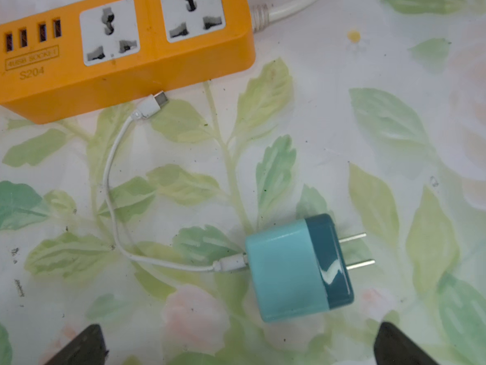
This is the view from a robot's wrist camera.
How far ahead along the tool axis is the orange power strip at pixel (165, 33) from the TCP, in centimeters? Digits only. 11.2
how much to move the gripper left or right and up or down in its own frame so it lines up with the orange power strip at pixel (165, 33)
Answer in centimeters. 4.4 left; 8.8 up
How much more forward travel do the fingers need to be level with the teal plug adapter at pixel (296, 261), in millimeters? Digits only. 41
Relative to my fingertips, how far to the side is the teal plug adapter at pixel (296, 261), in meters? 0.025 right
